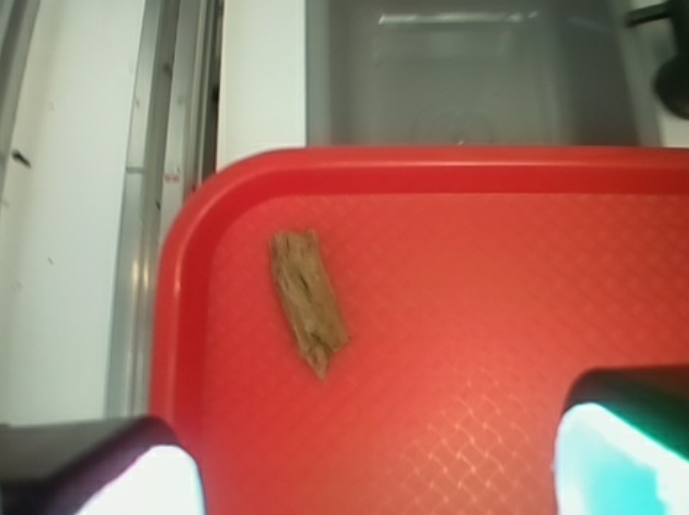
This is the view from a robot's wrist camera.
(1) Planning a pinch grasp: is the wood chip seen at [309, 300] narrower than the 1 centimeter finger gap? Yes or no?
Solution: No
(2) How far does the wood chip seen at [309, 300] extend at its longest?
Solution: close to 6.1 centimeters
(3) Next, the distance between the wood chip seen at [309, 300] and the sink seen at [474, 53].
Solution: ~18.1 centimeters
(4) Give me the depth of the sink seen at [474, 53].
Solution: Approximately 27.5 centimeters.
